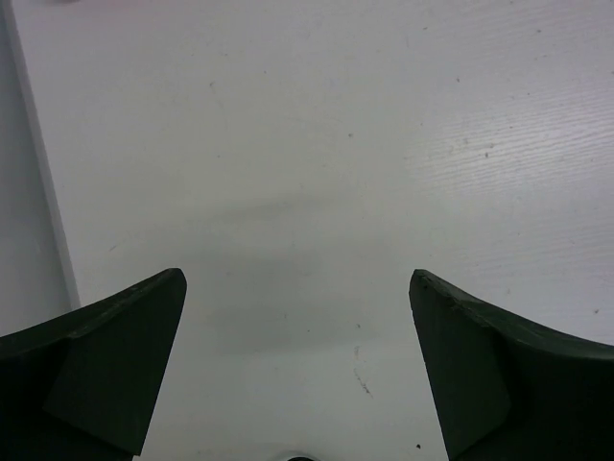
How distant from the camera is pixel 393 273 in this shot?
29.5cm

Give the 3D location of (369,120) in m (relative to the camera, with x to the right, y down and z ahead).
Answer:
(0.046, -0.088, 0.286)

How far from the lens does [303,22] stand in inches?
11.39

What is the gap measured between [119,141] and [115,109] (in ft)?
0.092

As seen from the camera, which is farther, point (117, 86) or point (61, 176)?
point (61, 176)

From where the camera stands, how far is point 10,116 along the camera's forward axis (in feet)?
1.199

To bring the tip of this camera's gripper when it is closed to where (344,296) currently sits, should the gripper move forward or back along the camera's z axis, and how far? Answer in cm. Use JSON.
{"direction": "forward", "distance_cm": 15.7}

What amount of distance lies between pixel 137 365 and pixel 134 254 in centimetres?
26.3

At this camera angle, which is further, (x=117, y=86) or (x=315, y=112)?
(x=117, y=86)

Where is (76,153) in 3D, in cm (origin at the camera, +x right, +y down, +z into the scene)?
(-21.9, -7.7, 34.9)

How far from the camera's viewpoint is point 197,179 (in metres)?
0.324

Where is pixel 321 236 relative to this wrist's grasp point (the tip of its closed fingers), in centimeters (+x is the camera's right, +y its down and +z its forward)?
(1.6, -1.5, 15.6)

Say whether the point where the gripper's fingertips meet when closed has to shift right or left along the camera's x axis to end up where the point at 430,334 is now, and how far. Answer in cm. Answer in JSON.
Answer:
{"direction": "right", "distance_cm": 4.6}

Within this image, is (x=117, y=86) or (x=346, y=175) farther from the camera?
(x=117, y=86)

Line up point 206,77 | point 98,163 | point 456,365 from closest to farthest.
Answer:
1. point 456,365
2. point 206,77
3. point 98,163

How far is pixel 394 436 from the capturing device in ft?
1.016

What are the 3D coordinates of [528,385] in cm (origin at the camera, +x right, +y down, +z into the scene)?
(4.0, 2.8, 6.9)

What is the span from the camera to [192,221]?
0.330 meters

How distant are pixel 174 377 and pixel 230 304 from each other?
0.097 metres

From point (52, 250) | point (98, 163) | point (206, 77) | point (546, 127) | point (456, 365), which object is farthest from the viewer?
point (52, 250)

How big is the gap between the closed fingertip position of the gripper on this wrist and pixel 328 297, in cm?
16.5

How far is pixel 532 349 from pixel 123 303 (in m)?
0.101

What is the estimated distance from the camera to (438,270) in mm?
288

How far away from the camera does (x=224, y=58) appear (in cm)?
30.6

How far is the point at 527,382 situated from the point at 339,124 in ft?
0.824

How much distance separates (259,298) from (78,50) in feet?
0.910

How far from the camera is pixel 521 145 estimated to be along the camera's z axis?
0.870 ft
